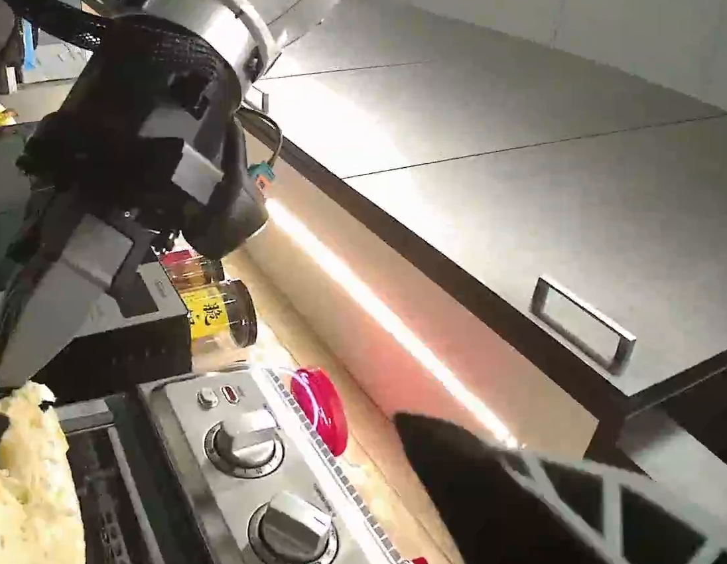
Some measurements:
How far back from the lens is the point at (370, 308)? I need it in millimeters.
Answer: Around 913 millimeters.
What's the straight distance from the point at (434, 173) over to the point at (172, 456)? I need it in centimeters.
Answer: Around 61.7 centimeters.
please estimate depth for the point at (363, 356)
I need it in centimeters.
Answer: Around 97.8 centimeters.
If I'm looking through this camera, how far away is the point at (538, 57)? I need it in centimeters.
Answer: Around 153.9 centimeters.
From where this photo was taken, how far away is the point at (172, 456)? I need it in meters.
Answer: Around 0.396 meters.
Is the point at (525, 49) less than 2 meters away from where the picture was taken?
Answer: Yes.
